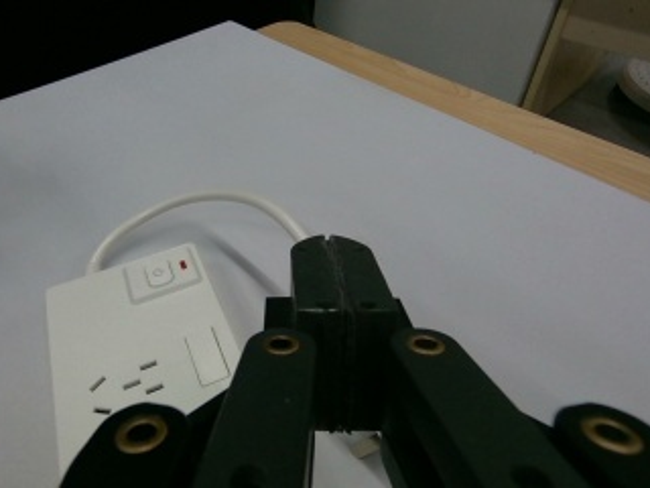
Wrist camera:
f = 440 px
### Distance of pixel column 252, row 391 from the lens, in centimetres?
Maybe 6.0 centimetres.

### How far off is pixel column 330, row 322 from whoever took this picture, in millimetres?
79 millimetres or so.

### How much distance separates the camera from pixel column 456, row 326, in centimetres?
It's about 25.0 centimetres away.

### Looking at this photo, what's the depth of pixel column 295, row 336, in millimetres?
73 millimetres.

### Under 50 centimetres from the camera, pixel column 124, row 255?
yes

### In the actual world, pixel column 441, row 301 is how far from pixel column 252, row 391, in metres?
Approximately 0.216 metres.

